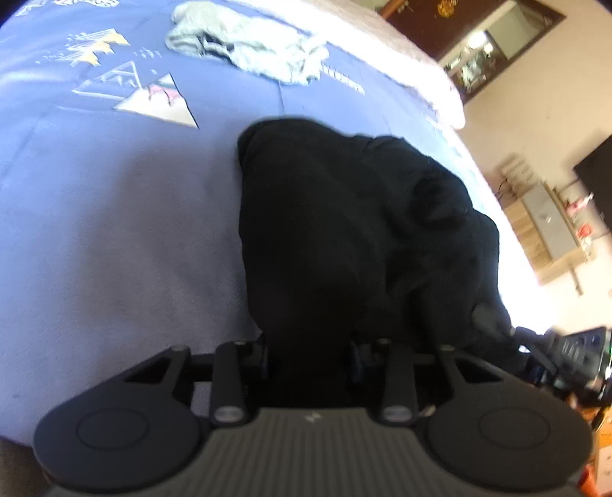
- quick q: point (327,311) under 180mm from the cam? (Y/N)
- Y
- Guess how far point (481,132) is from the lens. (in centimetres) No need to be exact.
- about 175cm
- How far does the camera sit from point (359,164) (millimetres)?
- about 188mm
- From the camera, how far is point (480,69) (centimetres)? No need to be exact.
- about 205cm
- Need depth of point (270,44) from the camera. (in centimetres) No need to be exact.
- about 34cm
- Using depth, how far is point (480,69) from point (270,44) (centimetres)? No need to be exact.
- about 295cm
